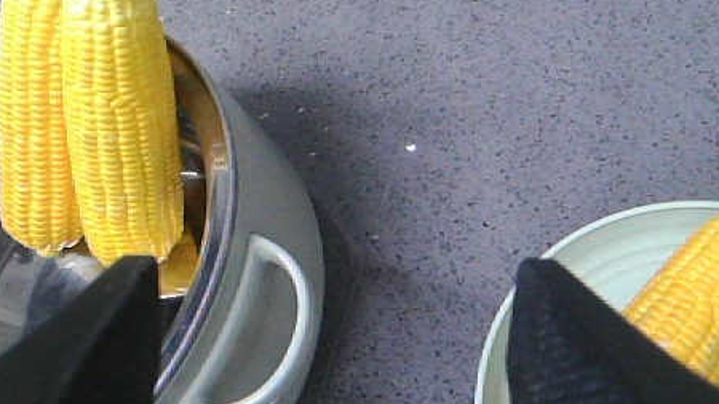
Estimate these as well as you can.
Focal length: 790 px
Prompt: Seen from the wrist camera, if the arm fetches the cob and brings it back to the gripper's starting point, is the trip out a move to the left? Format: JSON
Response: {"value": "no"}

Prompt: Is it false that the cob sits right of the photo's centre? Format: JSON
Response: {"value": "no"}

